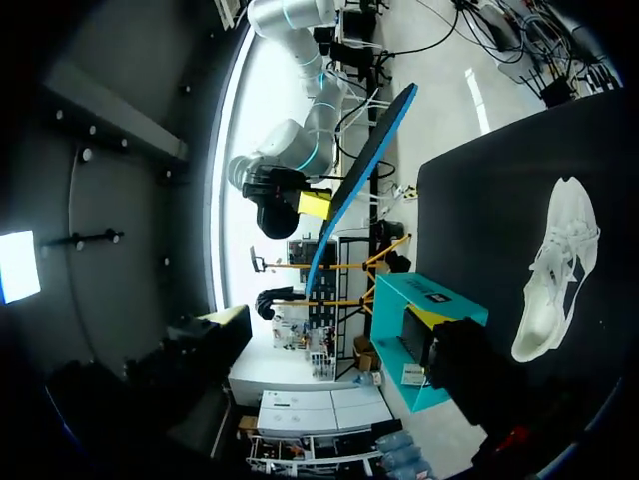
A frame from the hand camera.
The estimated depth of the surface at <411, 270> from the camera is 221cm.
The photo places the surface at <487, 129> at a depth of 96cm.
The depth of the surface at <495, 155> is 33cm.
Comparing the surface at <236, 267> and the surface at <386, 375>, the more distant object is the surface at <236, 267>.
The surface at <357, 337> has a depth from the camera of 334cm.
